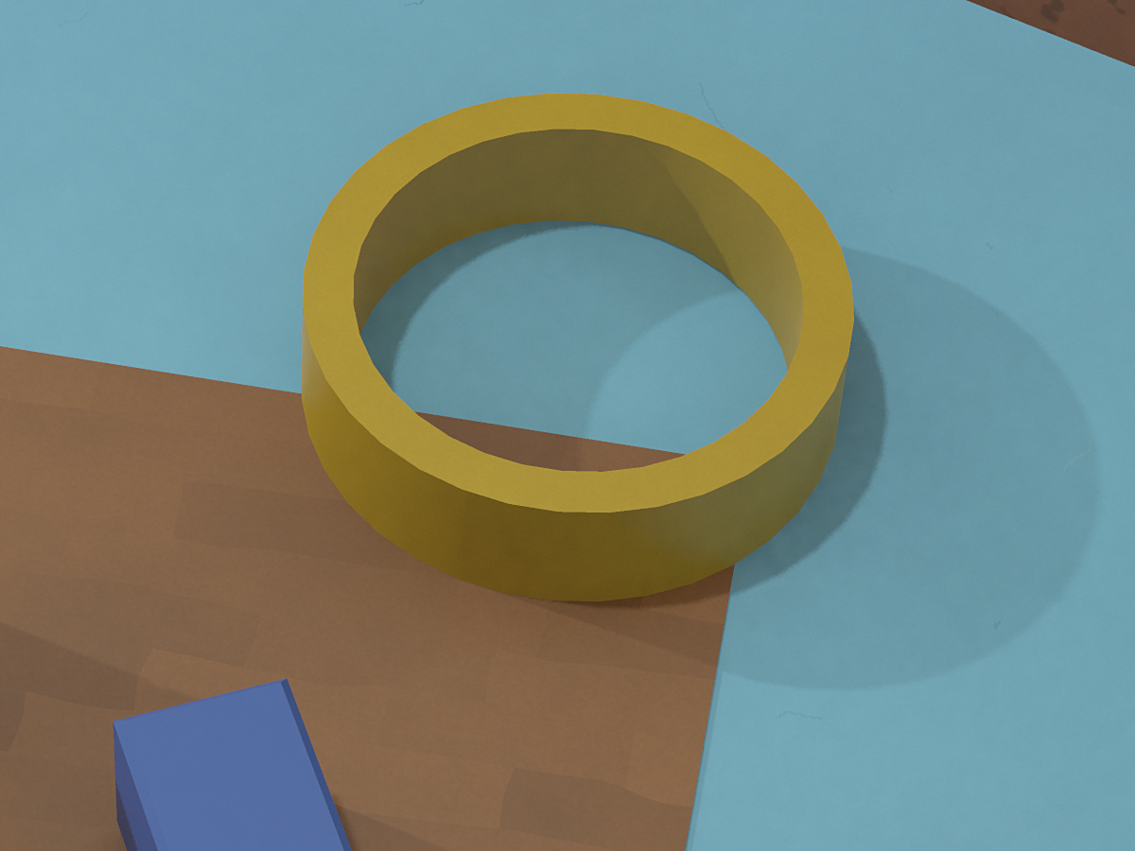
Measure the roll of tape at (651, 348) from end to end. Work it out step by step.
Physical size ≈ 9.1 cm
Edges: (302, 340), (848, 354)
Size in the image = √((848 − 302)² + (354 − 340)²) = 546 px
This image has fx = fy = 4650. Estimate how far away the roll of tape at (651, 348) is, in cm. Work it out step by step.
Depth = focal length × physical size ÷ size in the image = 4650 × 9.1 ÷ 546 = 77.5 cm
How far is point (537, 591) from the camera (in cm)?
77.0
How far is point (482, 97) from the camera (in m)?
0.843
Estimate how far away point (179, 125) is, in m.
0.835
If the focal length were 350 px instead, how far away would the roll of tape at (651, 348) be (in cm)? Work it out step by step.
Depth = focal length × physical size ÷ size in the image = 350 × 9.1 ÷ 546 = 5.8 cm
